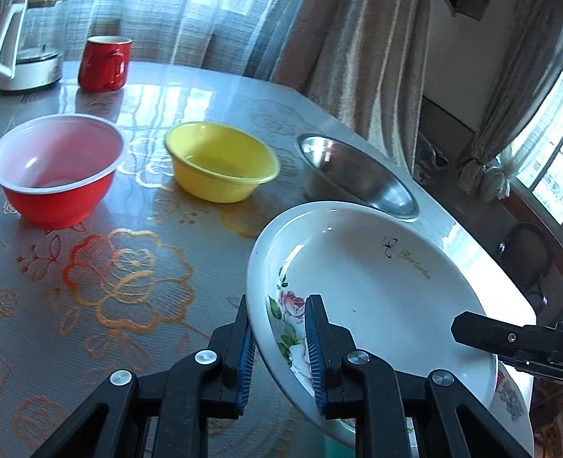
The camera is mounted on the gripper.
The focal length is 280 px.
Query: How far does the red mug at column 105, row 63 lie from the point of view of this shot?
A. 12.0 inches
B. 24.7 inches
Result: A. 12.0 inches
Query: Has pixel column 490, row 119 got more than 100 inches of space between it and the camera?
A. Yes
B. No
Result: B. No
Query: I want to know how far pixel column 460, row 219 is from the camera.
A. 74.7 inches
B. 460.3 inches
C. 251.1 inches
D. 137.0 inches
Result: A. 74.7 inches
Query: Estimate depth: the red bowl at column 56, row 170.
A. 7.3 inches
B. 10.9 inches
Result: A. 7.3 inches
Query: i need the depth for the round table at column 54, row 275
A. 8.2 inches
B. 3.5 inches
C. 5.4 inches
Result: C. 5.4 inches
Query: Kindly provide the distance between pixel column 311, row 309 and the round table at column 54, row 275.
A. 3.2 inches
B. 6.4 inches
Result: B. 6.4 inches
